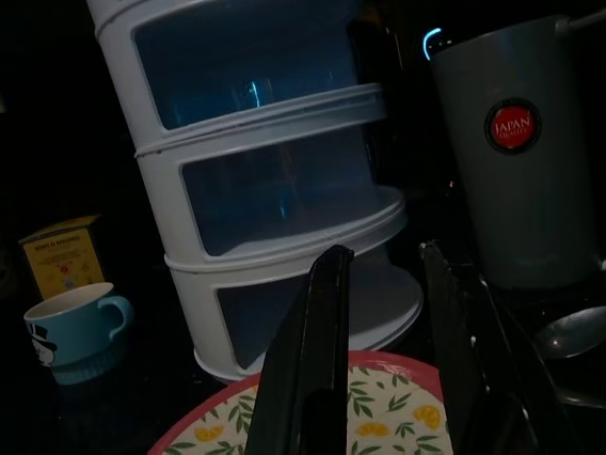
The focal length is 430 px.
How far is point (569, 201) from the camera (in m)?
0.378
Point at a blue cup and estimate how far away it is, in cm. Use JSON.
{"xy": [77, 327], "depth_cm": 43.8}
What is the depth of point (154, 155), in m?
0.337
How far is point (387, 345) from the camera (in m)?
0.345
